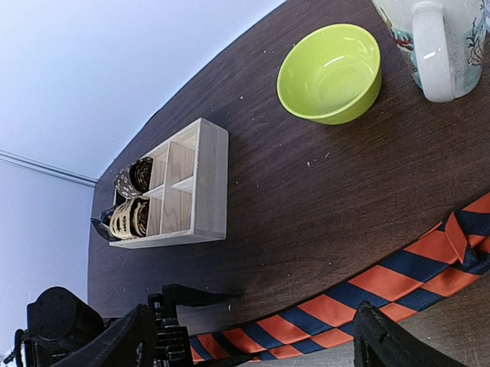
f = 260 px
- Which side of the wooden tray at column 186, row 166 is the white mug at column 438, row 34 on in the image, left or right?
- right
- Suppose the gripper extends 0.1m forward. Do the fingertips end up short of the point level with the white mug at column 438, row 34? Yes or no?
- no
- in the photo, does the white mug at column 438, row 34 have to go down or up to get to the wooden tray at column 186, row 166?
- down
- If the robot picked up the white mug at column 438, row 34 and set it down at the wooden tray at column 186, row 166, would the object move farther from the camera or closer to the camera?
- farther
